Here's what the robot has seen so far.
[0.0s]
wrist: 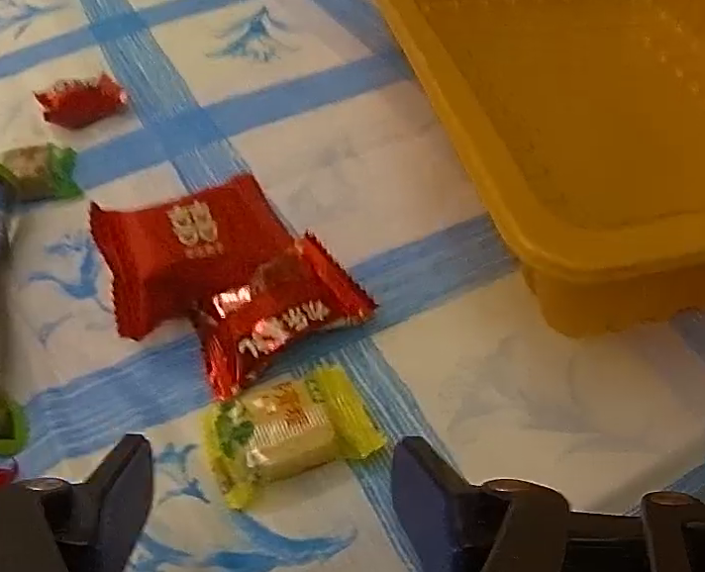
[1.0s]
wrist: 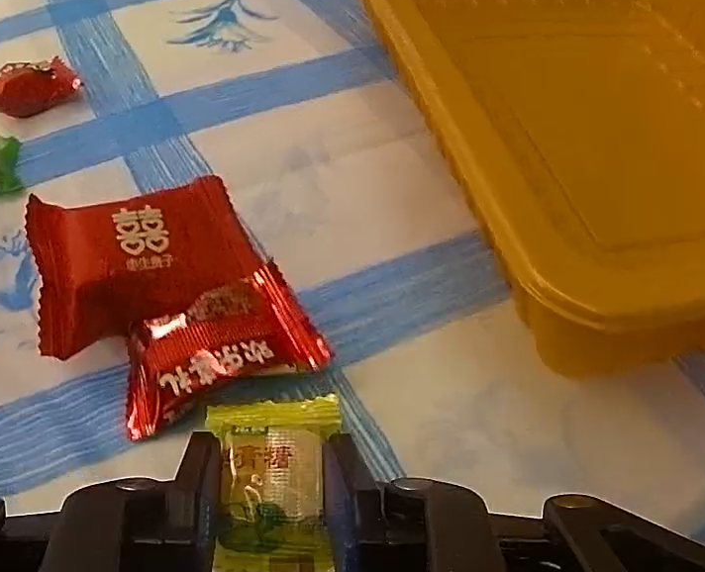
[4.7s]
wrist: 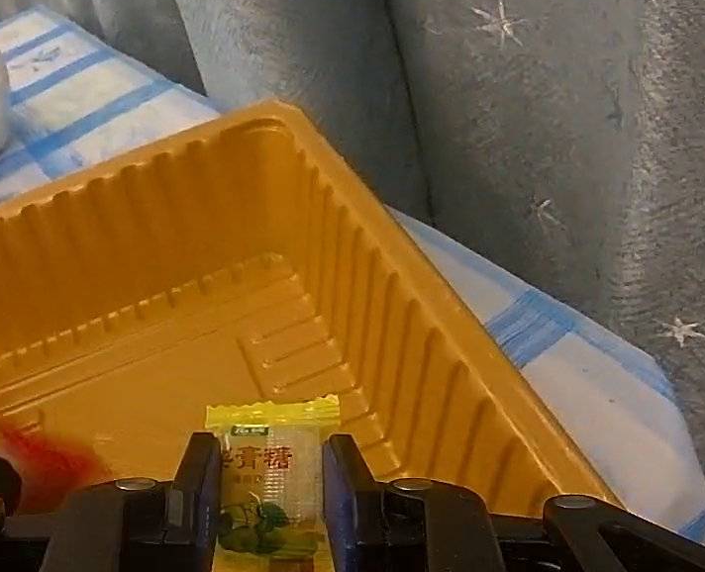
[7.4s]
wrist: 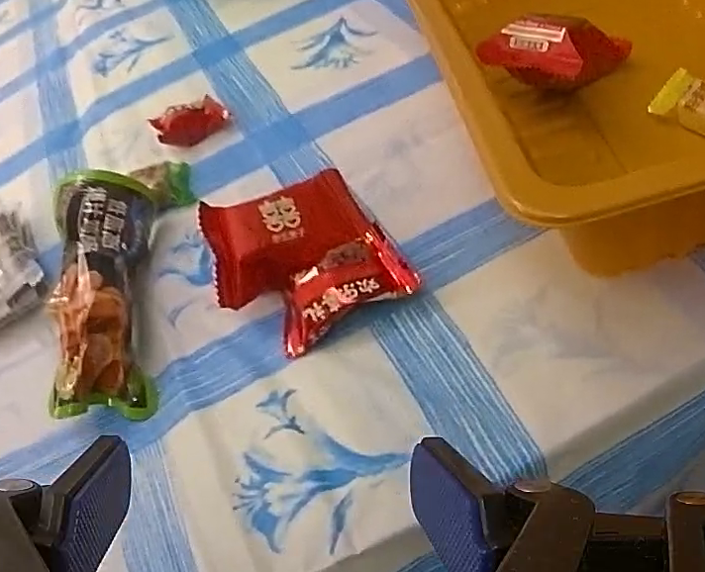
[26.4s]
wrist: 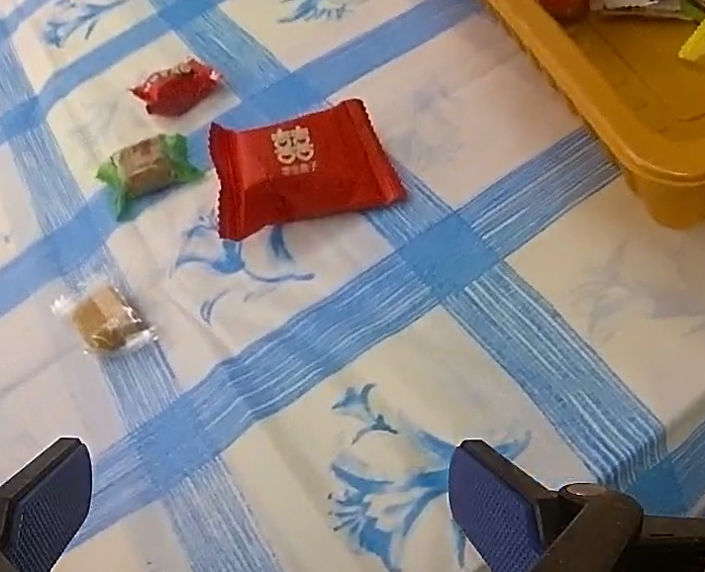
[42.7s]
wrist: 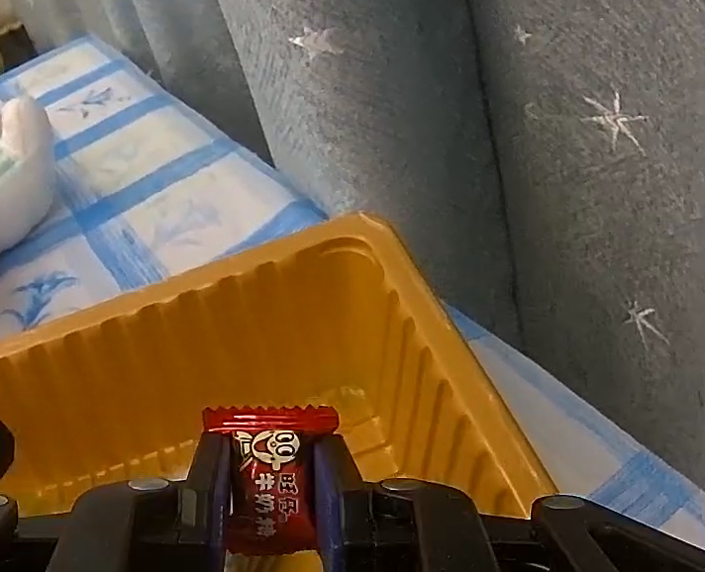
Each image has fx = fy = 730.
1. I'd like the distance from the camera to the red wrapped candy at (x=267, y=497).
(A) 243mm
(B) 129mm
(B) 129mm
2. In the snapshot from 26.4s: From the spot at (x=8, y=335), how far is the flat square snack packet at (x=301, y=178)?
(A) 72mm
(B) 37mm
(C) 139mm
(C) 139mm
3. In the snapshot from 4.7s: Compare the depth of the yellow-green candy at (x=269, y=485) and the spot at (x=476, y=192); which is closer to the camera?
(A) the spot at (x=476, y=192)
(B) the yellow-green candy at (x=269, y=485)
(B) the yellow-green candy at (x=269, y=485)
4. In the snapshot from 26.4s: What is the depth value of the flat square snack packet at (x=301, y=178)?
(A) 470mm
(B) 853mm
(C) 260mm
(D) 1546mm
(C) 260mm
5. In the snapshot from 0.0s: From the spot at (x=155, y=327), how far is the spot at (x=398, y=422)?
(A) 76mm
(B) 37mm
(A) 76mm
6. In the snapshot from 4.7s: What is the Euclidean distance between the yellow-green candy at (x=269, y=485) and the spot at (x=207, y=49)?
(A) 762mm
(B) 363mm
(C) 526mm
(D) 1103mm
(B) 363mm
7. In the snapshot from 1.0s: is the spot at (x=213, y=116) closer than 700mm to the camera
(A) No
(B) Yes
(B) Yes
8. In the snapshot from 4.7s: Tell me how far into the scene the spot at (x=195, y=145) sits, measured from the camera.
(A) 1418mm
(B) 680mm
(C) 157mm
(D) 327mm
(D) 327mm
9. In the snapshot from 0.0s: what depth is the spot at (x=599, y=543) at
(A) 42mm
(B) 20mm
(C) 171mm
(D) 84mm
(D) 84mm
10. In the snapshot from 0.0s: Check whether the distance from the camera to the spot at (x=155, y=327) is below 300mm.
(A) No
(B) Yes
(B) Yes
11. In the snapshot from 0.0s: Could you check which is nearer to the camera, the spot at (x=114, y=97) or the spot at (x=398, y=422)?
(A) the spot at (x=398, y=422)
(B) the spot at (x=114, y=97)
(A) the spot at (x=398, y=422)
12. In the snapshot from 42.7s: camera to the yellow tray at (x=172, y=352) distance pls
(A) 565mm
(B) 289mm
(B) 289mm
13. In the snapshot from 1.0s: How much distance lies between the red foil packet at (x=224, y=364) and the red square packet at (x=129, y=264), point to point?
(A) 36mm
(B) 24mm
(A) 36mm
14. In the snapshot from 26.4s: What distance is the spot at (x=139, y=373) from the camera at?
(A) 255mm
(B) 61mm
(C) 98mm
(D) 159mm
(A) 255mm
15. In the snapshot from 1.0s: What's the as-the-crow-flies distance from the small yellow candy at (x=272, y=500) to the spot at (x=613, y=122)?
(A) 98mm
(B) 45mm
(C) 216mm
(C) 216mm
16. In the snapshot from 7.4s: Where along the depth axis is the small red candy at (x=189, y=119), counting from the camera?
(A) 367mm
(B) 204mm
(A) 367mm
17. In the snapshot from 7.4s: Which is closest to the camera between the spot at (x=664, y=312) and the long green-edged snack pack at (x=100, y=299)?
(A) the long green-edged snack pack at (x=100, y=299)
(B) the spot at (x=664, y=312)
(B) the spot at (x=664, y=312)
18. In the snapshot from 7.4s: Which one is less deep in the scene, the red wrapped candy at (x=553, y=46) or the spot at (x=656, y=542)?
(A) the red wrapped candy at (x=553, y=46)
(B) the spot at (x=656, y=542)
(B) the spot at (x=656, y=542)
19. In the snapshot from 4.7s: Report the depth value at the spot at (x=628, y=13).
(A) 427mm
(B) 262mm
(B) 262mm
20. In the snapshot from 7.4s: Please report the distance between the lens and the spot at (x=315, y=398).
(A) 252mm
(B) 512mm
(A) 252mm
